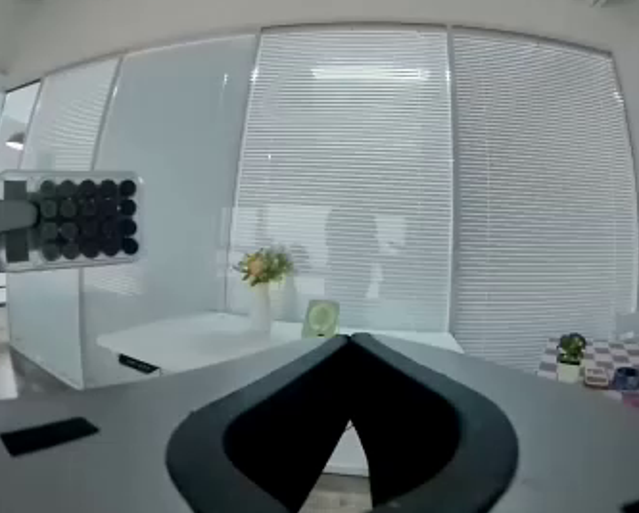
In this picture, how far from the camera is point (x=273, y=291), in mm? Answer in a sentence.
From where the picture was taken, point (x=273, y=291) is about 1349 millimeters away.
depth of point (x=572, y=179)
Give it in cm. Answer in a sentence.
Point (x=572, y=179) lies at roughly 99.7 centimeters from the camera.
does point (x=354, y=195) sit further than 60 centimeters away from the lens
Yes.
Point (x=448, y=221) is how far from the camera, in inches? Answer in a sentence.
The depth of point (x=448, y=221) is 45.4 inches.
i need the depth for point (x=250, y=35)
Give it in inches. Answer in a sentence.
Point (x=250, y=35) appears at a camera distance of 48.6 inches.
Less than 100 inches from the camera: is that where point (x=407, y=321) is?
Yes.
